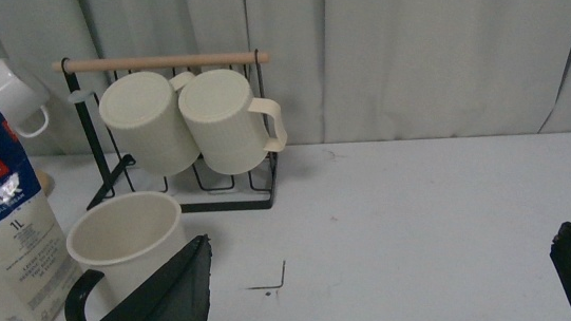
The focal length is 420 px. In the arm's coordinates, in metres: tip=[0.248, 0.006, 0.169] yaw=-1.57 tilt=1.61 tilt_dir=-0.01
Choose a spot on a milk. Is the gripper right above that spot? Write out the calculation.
Milk: at (16, 239)
Going straight down, the gripper lands: below the image
Gap right in the image ≈ -0.270 m
Gap up in the image ≈ 0.186 m
Image right, in the arm's axes = (cos(yaw), sin(yaw)) = (cos(-1.57), sin(-1.57)) = (0.001, -1.000)
Image up, in the arm's axes = (-sin(yaw), cos(yaw)) = (1.000, 0.001)
Move = gap right · image right + gap up · image up = -0.270 · (0.001, -1.000) + 0.186 · (1.000, 0.001) = (0.186, 0.270) m
New position = tip + move = (0.248, 0.006) + (0.186, 0.270) = (0.434, 0.276) m
Length of the move = √(0.186² + 0.270²) = 0.328 m
Lined up (within 0.02 m)? 0.328 ≥ 0.02, so no
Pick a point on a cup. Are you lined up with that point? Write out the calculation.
Cup: at (125, 239)
Going straight down, the gripper lands: below the image
Gap right in the image ≈ -0.217 m
Gap up in the image ≈ 0.241 m
Image right, in the arm's axes = (cos(yaw), sin(yaw)) = (cos(-1.57), sin(-1.57)) = (0.001, -1.000)
Image up, in the arm's axes = (-sin(yaw), cos(yaw)) = (1.000, 0.001)
Move = gap right · image right + gap up · image up = -0.217 · (0.001, -1.000) + 0.241 · (1.000, 0.001) = (0.241, 0.217) m
New position = tip + move = (0.248, 0.006) + (0.241, 0.217) = (0.489, 0.223) m
Length of the move = √(0.241² + 0.217²) = 0.324 m
Lined up (within 0.02 m)? 0.324 ≥ 0.02, so no
